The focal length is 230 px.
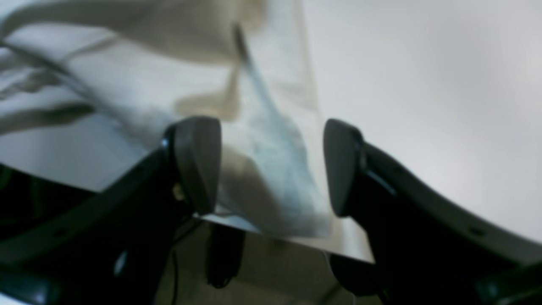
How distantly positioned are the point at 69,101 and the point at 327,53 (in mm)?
177

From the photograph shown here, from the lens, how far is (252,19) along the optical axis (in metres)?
0.145

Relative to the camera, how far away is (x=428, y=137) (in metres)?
0.137

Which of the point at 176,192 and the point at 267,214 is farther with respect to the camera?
the point at 267,214

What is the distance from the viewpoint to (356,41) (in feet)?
0.453

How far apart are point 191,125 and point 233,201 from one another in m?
0.079

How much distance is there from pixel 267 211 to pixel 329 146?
6.8 centimetres

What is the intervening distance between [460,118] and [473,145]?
0.018 m

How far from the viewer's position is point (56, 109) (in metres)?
0.160

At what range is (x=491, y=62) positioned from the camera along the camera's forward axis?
0.444 feet

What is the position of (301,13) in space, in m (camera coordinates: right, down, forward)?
(0.018, -0.086, 0.142)

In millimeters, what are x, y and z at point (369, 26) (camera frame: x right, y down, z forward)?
(58, -75, 138)

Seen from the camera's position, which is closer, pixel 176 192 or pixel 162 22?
pixel 176 192

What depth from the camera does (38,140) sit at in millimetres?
161

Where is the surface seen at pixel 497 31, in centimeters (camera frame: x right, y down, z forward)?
(13.4, -7.2, 13.5)

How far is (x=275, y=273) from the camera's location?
32.75 inches

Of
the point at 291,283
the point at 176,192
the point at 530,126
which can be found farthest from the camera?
the point at 291,283

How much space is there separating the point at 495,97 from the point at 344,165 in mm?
121

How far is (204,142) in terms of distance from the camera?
92mm

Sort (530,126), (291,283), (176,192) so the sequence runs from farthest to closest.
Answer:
1. (291,283)
2. (530,126)
3. (176,192)

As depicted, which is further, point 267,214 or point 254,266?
point 254,266

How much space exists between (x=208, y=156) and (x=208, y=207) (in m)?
0.020

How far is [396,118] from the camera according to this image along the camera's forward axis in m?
0.137
